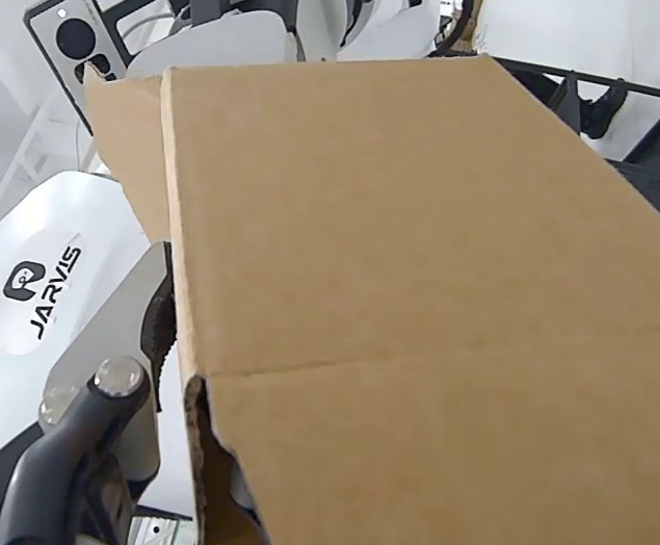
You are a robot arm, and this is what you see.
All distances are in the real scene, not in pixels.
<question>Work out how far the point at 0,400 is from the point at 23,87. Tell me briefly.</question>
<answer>Straight line: 491.2cm.</answer>
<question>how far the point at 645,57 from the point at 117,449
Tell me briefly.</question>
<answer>Around 250.0cm, point to point.</answer>
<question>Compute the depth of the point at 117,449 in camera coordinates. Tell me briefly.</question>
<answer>The depth is 8.0cm.</answer>
